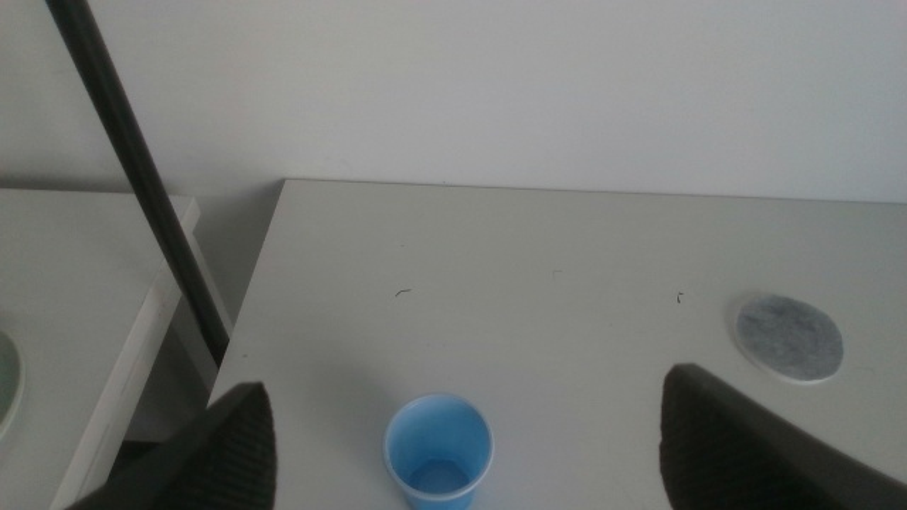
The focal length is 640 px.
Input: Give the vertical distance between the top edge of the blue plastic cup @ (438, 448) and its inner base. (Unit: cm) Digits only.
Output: 7.6
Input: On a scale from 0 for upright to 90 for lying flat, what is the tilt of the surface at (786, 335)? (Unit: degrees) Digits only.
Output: 88
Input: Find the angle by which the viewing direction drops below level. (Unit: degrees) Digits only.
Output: 47
